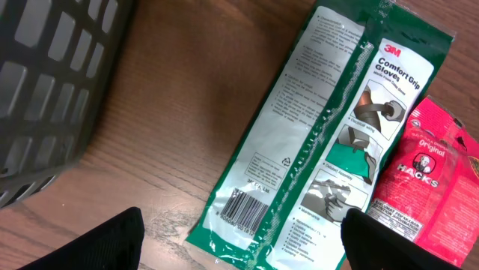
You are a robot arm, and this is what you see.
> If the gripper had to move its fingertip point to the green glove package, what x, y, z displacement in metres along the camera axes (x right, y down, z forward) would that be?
[0.123, -0.113, 0.135]
